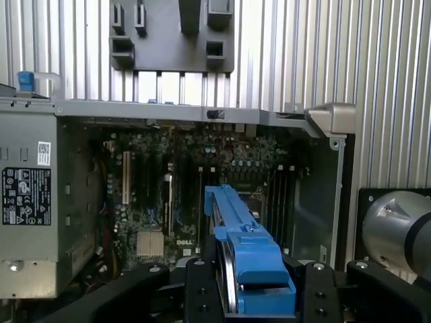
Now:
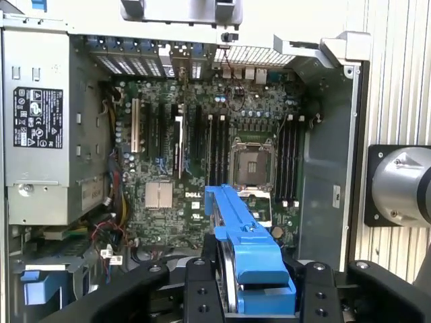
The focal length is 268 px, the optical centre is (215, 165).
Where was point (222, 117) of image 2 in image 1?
[212, 169]
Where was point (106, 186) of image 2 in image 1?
[97, 237]
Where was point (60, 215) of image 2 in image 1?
[49, 289]
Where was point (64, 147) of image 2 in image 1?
[53, 224]
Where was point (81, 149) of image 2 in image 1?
[71, 217]
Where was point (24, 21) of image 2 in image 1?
[12, 105]
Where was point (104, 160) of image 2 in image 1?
[96, 214]
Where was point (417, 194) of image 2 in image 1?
[405, 242]
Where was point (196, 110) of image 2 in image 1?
[186, 159]
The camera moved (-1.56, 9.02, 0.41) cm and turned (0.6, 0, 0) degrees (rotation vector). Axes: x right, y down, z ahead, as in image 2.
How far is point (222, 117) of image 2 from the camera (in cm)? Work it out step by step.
In image 1: (212, 169)
Lens distortion: small
With the camera's turn undone = (212, 169) rotated by (-0.6, 0, 0) degrees = (212, 172)
Disparity in y = 172 − 117 = 55 px
Pixels from centre = 172 − 165 = 7 px
Depth = (focal length × move down − pixels from centre × move ahead) / disparity = (268 × 9.02 − 7 × 0.41) / 55 = (2417.36 − 2.87) / 55 = 2414.49 / 55 = 43.9 cm
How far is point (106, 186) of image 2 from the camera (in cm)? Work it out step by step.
In image 1: (97, 237)
Lens distortion: small
With the camera's turn undone = (97, 237) rotated by (-0.6, 0, 0) degrees = (97, 240)
Disparity in y = 240 − 186 = 54 px
Pixels from centre = 240 − 165 = 75 px
Depth = (focal length × move down − pixels from centre × move ahead) / disparity = (268 × 9.02 − 75 × 0.41) / 54 = (2417.36 − 30.75) / 54 = 2386.61 / 54 = 44.2 cm
